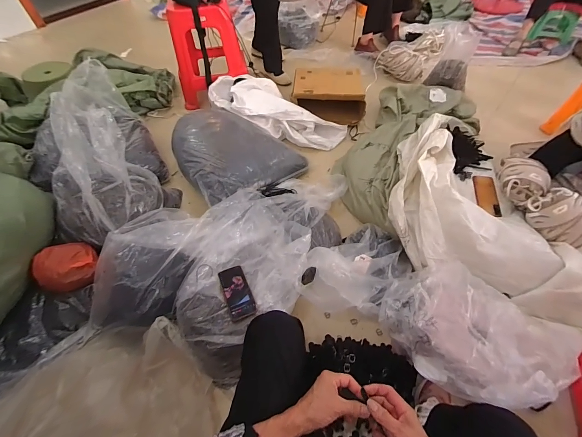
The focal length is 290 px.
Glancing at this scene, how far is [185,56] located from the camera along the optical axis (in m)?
1.546

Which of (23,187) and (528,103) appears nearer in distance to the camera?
(23,187)

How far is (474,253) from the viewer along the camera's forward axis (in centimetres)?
93.7

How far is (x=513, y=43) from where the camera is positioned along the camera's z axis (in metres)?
2.077

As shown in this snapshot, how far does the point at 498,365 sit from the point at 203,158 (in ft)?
3.761

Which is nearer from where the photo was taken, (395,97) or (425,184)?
(425,184)

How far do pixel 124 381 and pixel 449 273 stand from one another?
92.2cm

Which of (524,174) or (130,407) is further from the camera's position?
(524,174)

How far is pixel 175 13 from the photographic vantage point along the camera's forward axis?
146.9 centimetres

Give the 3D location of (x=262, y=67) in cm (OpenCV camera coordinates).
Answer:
(-19.9, -103.4, 198.7)

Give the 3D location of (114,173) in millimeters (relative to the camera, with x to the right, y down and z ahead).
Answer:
(-638, -161, 1044)

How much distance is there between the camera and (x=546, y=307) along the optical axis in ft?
2.911

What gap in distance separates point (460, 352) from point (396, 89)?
1285 millimetres

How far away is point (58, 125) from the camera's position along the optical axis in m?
0.971

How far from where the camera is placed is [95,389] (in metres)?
0.731

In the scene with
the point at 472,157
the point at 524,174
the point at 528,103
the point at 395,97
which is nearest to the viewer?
the point at 524,174

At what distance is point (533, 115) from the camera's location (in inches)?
63.98

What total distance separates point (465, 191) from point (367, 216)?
35.9cm

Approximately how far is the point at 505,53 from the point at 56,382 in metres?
2.987

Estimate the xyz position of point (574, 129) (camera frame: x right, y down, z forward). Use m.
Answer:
(0.914, -0.287, 0.931)

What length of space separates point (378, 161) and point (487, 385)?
784 millimetres

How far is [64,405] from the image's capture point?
708 mm

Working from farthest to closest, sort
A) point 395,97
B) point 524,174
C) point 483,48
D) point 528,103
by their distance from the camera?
point 483,48, point 528,103, point 395,97, point 524,174
